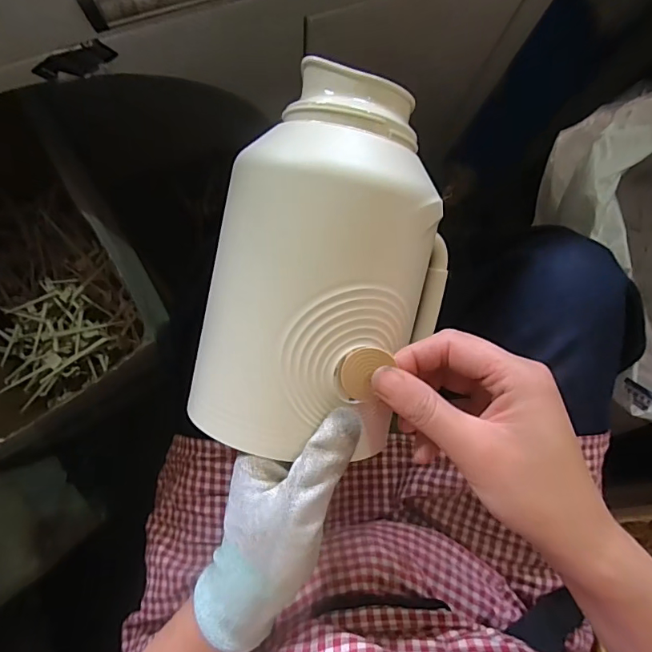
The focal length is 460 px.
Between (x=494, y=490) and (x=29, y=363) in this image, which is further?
(x=29, y=363)

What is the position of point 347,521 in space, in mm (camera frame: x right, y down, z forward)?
(19, 178, 422)

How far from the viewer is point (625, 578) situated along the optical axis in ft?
0.724

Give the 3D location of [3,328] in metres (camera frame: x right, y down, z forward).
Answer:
(-0.499, 0.004, 0.719)

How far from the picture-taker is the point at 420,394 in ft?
0.788

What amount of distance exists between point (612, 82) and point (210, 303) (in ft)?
1.752

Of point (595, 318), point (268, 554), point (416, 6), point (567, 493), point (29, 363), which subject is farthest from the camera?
point (29, 363)

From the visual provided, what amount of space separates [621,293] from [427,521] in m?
0.259

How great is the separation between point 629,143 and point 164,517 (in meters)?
0.566

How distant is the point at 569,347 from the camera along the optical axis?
1.202ft

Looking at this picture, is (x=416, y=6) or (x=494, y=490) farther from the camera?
(x=416, y=6)

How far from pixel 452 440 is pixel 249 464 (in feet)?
0.366

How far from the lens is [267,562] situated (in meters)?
0.243

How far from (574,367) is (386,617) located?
0.768 ft

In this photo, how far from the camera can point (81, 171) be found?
640mm

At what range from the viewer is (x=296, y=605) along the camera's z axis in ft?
1.105

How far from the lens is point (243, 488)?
0.256 meters

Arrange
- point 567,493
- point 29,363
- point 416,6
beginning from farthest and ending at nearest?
1. point 29,363
2. point 416,6
3. point 567,493

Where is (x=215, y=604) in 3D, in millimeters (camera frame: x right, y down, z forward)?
(-61, 154, 257)

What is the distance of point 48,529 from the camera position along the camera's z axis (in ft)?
2.168

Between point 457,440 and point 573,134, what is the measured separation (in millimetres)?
485

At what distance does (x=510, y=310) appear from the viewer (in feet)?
1.312

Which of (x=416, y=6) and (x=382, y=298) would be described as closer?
(x=382, y=298)
